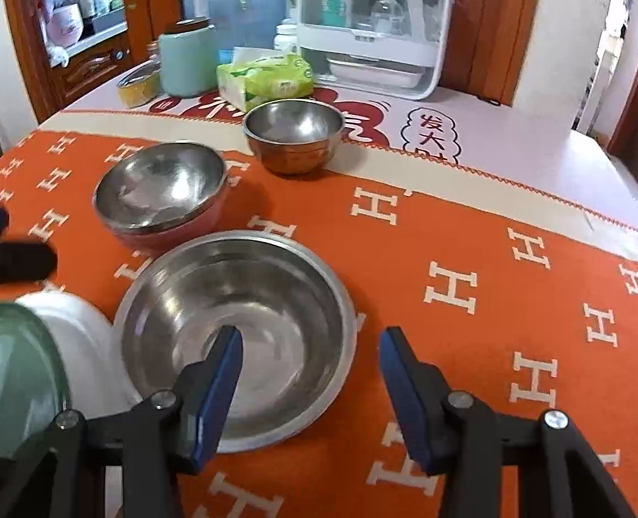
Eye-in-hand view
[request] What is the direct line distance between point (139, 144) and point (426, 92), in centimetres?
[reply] It's about 46.7 centimetres.
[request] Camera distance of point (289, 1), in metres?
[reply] 0.565 metres from the camera.
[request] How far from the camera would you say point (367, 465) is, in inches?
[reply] It's roughly 7.2 inches from the lens.
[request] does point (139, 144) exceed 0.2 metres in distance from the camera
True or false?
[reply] True
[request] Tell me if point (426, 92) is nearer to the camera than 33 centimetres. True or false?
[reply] False
